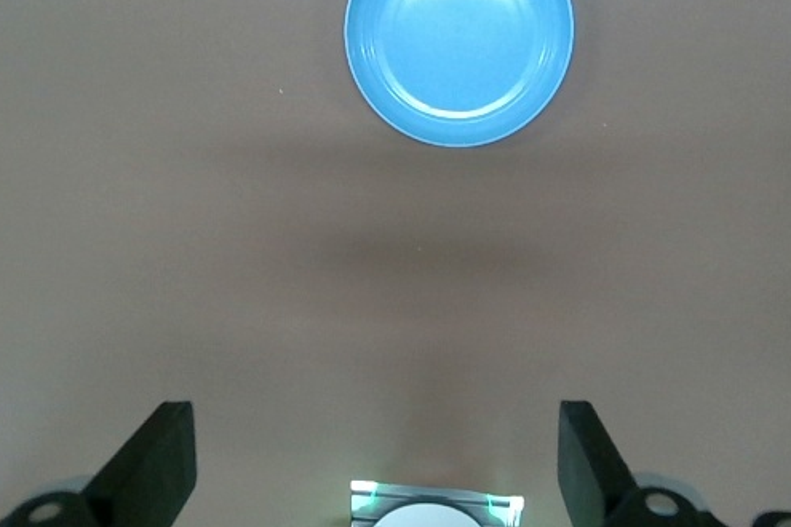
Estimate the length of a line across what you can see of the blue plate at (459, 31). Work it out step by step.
Physical size ≈ 19.8 cm
Opposite edges: (344, 31), (574, 31)
Size in the image = 574 - 344 = 230 px
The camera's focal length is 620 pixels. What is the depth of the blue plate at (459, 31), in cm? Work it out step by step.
Distance from the camera = focal length * physical size / size in the image = 620 * 19.8 / 230 = 53.4 cm
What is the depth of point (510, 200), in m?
0.59
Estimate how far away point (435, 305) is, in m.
0.63
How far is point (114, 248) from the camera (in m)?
0.63
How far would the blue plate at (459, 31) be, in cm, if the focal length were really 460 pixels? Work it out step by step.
Distance from the camera = focal length * physical size / size in the image = 460 * 19.8 / 230 = 39.6 cm
